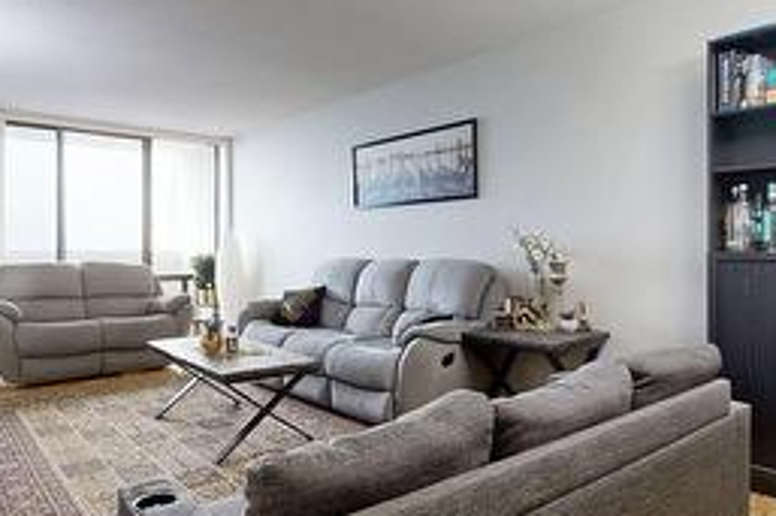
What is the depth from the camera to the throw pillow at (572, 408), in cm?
155.7
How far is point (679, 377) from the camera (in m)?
1.90
